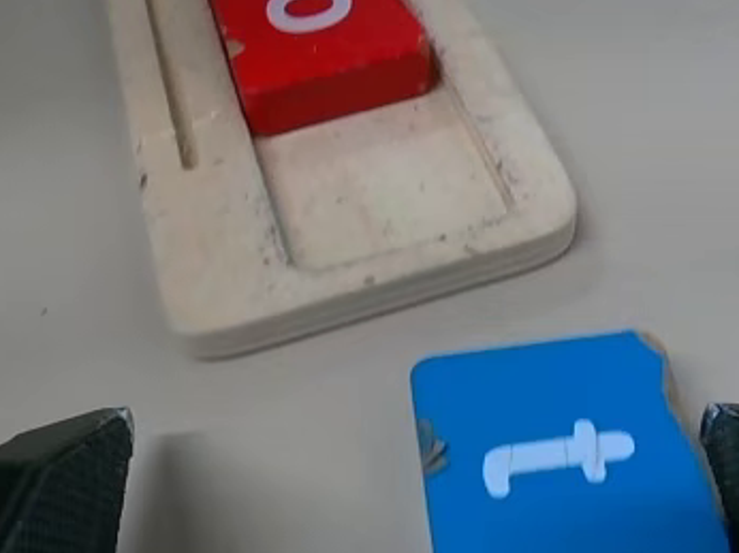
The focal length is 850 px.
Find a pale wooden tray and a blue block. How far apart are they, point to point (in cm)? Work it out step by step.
Pale wooden tray: pixel (321, 227), depth ≈ 12.4 cm
Blue block: pixel (569, 494), depth ≈ 9.4 cm
Difference across the image ≈ 4.4 cm
Depth difference = 12.4 − 9.4 = 3.0 cm
Total distance = √(difference across the image² + depth difference²) = √(4.4² + 3.0²) = 5.3 cm
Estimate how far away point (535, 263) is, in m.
0.117
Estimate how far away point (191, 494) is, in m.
0.105
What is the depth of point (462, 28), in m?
0.140
